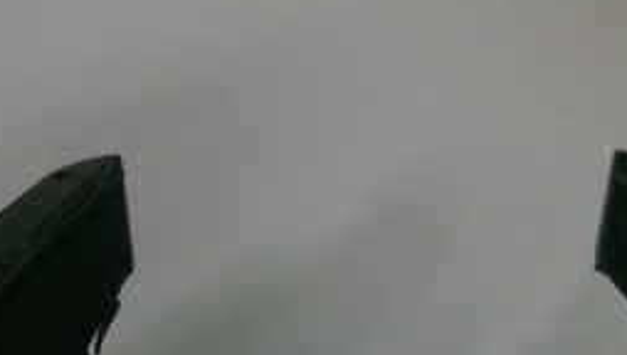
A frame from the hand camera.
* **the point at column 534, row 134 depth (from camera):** 171 millimetres
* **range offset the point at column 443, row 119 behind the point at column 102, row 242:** 89 millimetres
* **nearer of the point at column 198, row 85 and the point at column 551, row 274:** the point at column 551, row 274
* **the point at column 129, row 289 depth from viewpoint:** 129 millimetres
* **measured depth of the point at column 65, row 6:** 178 millimetres
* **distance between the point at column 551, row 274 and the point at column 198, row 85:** 115 millimetres
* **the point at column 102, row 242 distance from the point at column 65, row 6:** 130 millimetres
